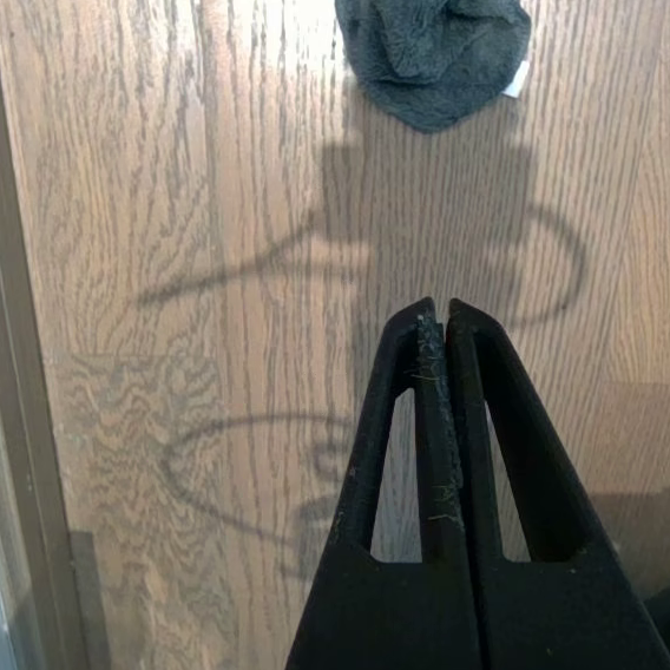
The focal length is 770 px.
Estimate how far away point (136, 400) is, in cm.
52.1
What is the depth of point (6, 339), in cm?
46.0
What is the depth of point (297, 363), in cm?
51.0
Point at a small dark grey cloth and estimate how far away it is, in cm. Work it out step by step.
Position in the image: (435, 24)
Endpoints: (345, 37), (521, 8)
Span in pixels = √((521 - 345)² + (37 - 8)²) = 178 px
Physical span ≈ 9.5 cm
Depth = focal length × physical span / span in pixels = 770 × 9.5 / 178 = 41.1 cm
